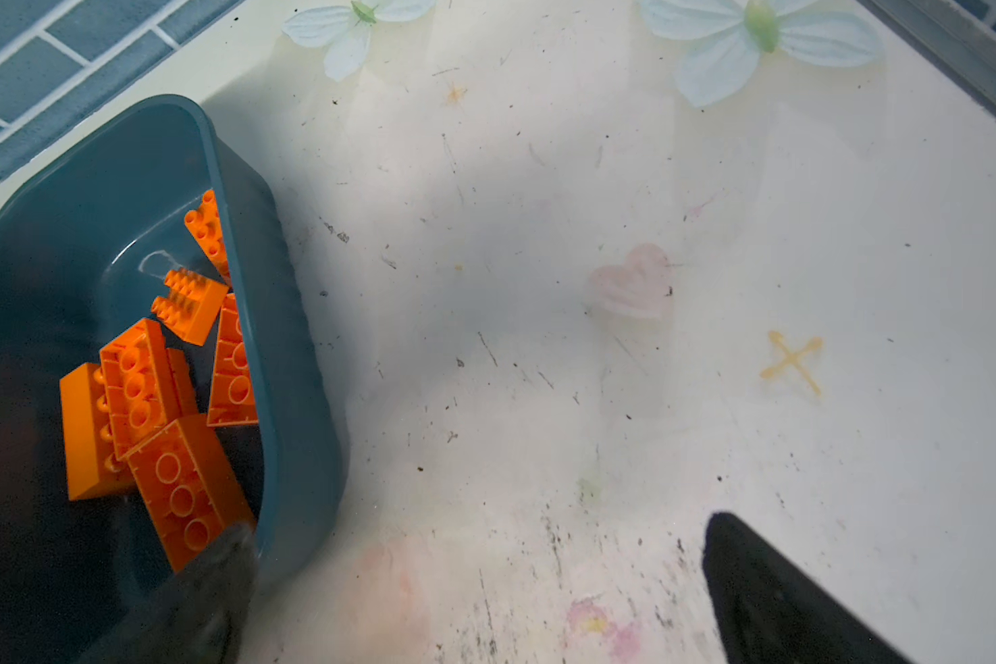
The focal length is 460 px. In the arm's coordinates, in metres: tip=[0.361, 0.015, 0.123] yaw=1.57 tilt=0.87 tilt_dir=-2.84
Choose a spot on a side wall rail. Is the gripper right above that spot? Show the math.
Side wall rail: pixel (938, 23)
Where the gripper would land: (558, 497)
Offset right in the picture: about 0.211 m
Offset up in the picture: about 0.220 m
Picture right, in the arm's axes = (cos(yaw), sin(yaw)) = (cos(1.57), sin(1.57)) = (0.001, 1.000)
Picture up, in the arm's axes = (-sin(yaw), cos(yaw)) = (-1.000, 0.001)
Move = offset right * picture right + offset up * picture up = 0.211 * (0.001, 1.000) + 0.220 * (-1.000, 0.001) = (-0.220, 0.211) m
Goal = tip + move = (0.361, 0.015) + (-0.220, 0.211) = (0.141, 0.226) m
Distance to move = sqrt((-0.220)^2 + 0.211^2) = 0.305 m
Lined up (within 0.02 m)? 0.305 >= 0.02, so no
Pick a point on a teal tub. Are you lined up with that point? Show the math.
Teal tub: pixel (27, 290)
Where the gripper would land: (558, 497)
Offset right in the picture: about -0.292 m
Offset up in the picture: about 0.101 m
Picture right, in the arm's axes = (cos(yaw), sin(yaw)) = (cos(1.57), sin(1.57)) = (0.001, 1.000)
Picture up, in the arm's axes = (-sin(yaw), cos(yaw)) = (-1.000, 0.001)
Move = offset right * picture right + offset up * picture up = -0.292 * (0.001, 1.000) + 0.101 * (-1.000, 0.001) = (-0.101, -0.292) m
Goal = tip + move = (0.361, 0.015) + (-0.101, -0.292) = (0.260, -0.277) m
Distance to move = sqrt((-0.101)^2 + (-0.292)^2) = 0.309 m
Lined up (within 0.02 m)? 0.309 >= 0.02, so no
